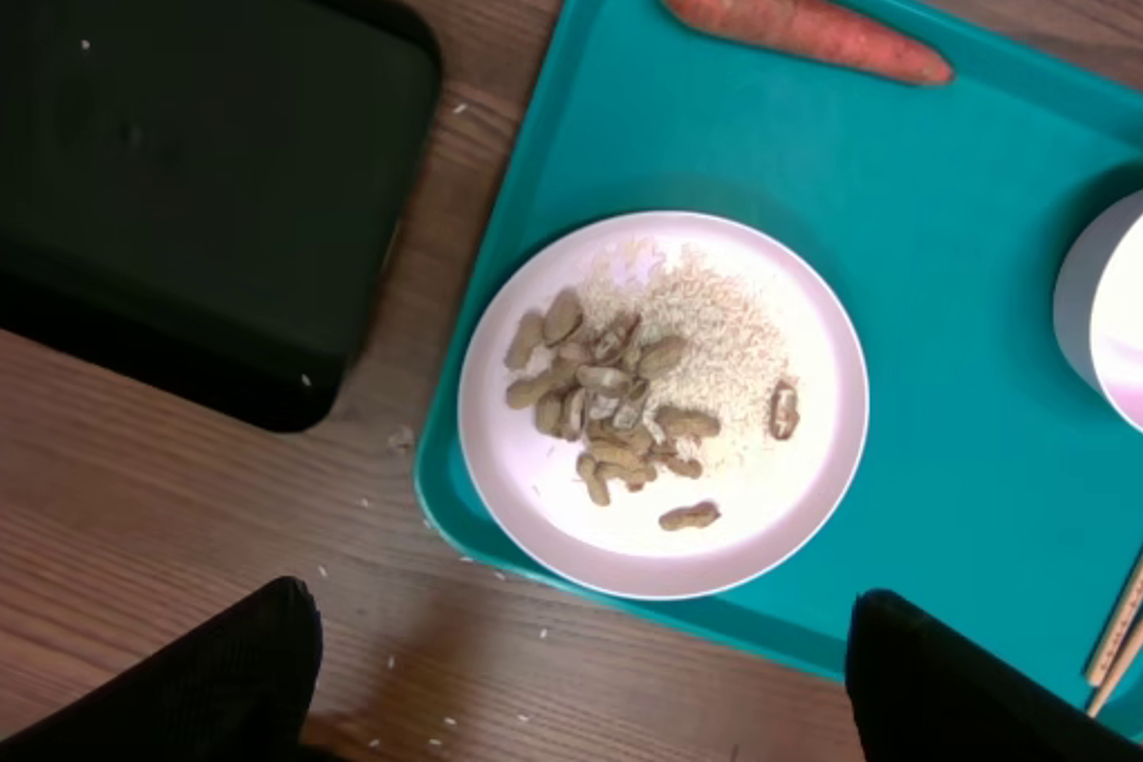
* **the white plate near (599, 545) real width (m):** 0.187
